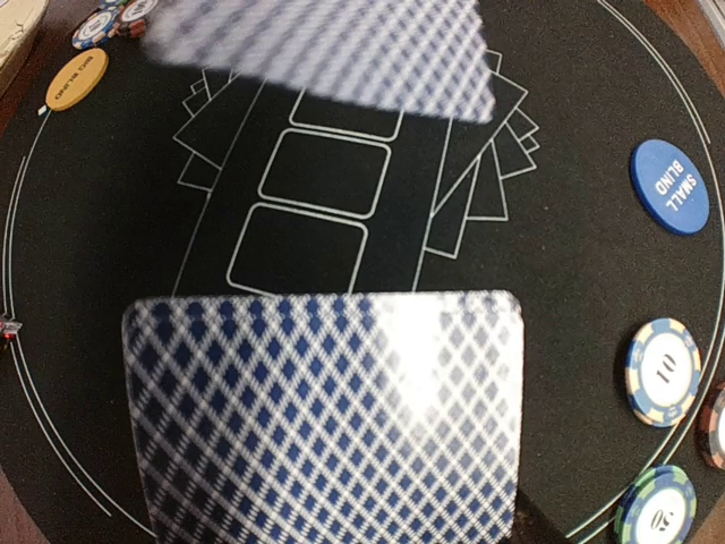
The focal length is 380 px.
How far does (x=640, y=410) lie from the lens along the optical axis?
0.11 metres

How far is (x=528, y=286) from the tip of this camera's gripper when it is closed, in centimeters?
8.3

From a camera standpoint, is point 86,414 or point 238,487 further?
point 86,414

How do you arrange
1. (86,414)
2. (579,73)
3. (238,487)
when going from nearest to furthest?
(238,487), (86,414), (579,73)

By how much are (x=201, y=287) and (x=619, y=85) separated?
22.0 centimetres

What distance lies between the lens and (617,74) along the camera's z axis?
0.15 meters

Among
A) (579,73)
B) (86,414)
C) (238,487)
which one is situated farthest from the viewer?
(579,73)

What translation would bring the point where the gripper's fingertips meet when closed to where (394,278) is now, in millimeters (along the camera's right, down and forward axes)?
(6, -55, 37)

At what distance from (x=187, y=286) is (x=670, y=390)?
0.19 meters

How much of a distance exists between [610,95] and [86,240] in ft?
0.85

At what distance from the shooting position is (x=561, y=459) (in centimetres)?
11.3

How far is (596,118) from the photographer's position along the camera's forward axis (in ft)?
0.48

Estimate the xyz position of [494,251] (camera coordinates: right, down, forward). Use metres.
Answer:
(0.044, -0.012, 0.132)

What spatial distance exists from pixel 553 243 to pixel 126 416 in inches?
6.91

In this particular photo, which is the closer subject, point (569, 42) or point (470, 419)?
point (470, 419)

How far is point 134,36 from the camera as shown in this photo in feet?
0.55

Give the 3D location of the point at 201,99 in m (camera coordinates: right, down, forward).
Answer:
(-0.081, -0.087, 0.153)

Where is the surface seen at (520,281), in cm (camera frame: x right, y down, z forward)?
(5.3, -0.1, 12.9)

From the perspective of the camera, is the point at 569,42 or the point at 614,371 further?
the point at 569,42

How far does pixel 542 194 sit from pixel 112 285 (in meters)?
0.18

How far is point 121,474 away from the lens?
11.4 cm

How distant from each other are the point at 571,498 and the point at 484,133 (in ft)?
0.48

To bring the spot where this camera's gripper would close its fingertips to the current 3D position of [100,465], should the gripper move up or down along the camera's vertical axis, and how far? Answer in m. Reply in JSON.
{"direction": "down", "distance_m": 0.020}

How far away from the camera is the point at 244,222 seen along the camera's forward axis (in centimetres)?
13.7

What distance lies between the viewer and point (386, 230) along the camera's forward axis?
0.13 m

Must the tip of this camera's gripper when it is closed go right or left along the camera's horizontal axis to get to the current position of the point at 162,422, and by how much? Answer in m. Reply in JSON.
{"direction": "left", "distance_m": 0.029}

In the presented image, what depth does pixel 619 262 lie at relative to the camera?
0.427 feet
